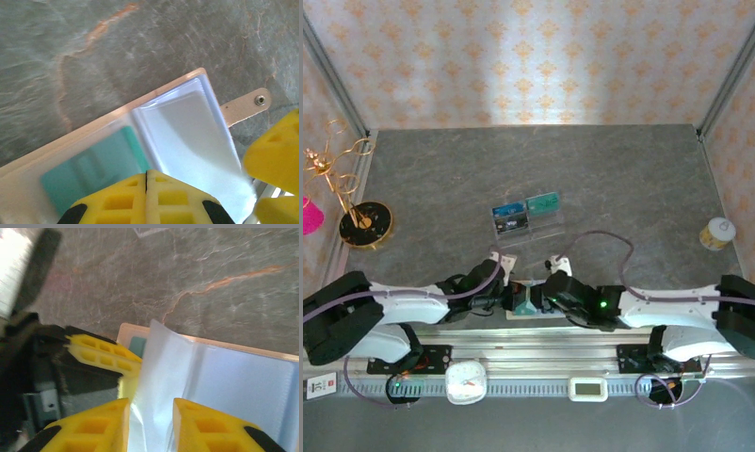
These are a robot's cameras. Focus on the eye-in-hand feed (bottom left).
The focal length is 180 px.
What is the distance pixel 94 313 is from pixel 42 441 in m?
0.175

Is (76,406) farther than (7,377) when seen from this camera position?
Yes

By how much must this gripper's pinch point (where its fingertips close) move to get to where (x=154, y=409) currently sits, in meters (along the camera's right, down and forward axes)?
(0.002, 0.019, 0.045)

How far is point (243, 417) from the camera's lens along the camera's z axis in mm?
122

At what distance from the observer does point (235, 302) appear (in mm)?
143

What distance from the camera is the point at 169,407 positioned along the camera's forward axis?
0.464ft

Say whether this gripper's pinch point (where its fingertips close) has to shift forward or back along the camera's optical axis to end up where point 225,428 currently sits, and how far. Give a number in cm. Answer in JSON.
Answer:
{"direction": "back", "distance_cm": 2.8}

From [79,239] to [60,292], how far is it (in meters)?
0.083

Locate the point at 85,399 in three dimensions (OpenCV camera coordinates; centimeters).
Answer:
(-3.7, 3.4, 10.1)

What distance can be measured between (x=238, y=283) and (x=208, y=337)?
0.049 meters

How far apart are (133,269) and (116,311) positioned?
5.0cm

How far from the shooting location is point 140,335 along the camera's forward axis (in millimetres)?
178

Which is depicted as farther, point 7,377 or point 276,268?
point 276,268

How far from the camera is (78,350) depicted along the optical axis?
0.357ft

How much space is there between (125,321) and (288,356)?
0.464 ft

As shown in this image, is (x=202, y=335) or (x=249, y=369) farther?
(x=202, y=335)

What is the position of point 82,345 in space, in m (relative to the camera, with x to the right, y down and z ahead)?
(-0.044, 0.004, 0.117)

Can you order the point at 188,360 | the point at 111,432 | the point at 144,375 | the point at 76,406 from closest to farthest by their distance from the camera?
the point at 111,432, the point at 76,406, the point at 144,375, the point at 188,360

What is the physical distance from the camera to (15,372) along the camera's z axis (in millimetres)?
86

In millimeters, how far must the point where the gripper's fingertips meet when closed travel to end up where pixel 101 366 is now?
36

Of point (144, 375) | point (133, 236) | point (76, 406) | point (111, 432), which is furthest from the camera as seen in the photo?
point (133, 236)

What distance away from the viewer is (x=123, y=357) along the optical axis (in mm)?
127

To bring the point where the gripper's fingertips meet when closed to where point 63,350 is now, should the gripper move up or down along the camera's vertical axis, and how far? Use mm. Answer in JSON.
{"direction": "up", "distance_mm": 28}

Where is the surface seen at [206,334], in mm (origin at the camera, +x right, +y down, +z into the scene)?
(45, -3, 148)

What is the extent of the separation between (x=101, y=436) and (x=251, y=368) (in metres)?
0.110

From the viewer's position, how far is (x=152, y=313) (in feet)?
0.582

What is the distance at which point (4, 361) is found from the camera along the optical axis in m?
0.081
